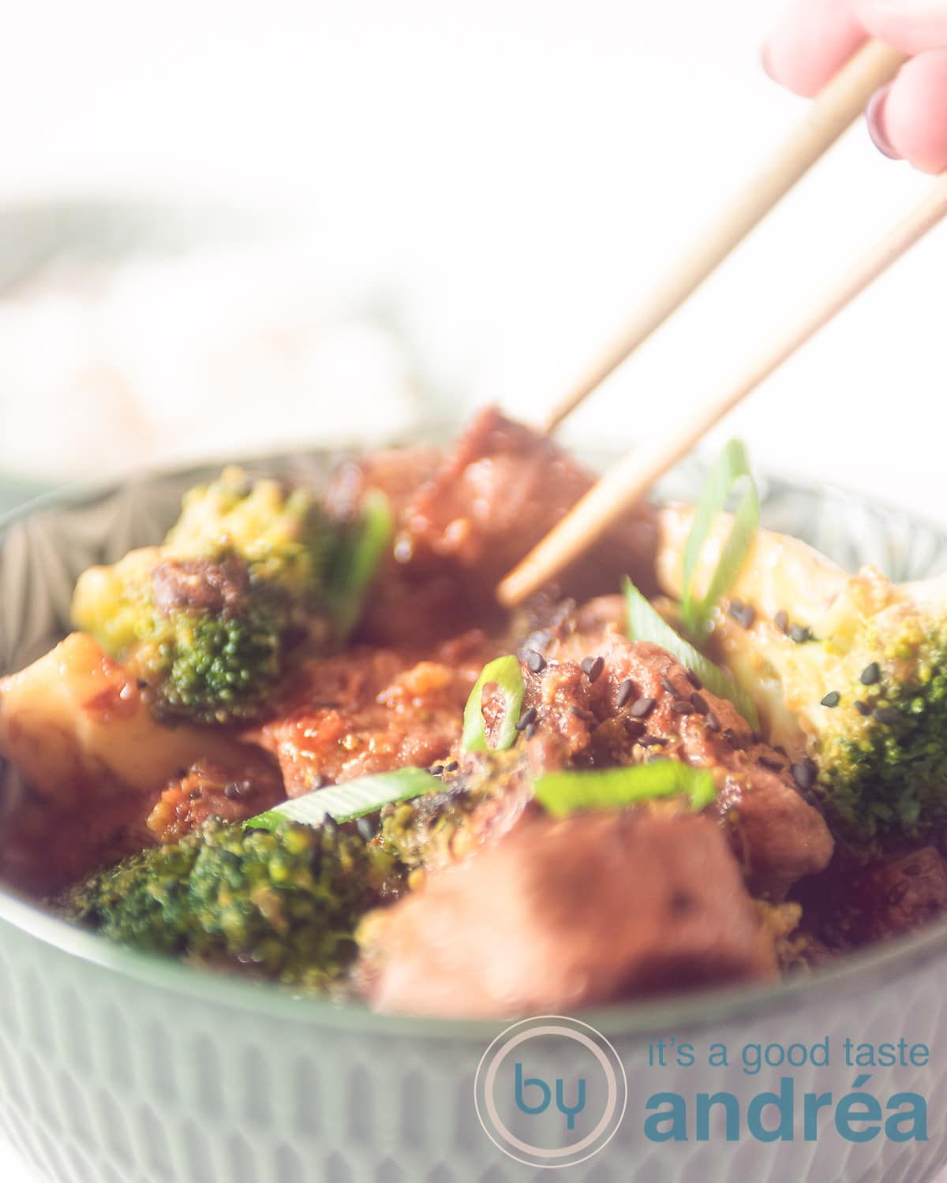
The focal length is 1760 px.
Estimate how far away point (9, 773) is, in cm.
26.8
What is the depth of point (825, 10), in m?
0.278
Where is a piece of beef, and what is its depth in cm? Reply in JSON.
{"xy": [568, 922], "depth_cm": 18.4}
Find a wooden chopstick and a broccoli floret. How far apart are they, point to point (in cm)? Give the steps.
Wooden chopstick: at (746, 207), depth ~ 26.4 cm
Broccoli floret: at (243, 898), depth ~ 20.7 cm
Offset across the image ~ 11.6 cm
Depth offset = 26.4 - 20.7 = 5.7 cm
Distance = sqrt(offset across the image**2 + depth offset**2) = sqrt(11.6**2 + 5.7**2) = 12.9 cm
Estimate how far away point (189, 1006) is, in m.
0.177
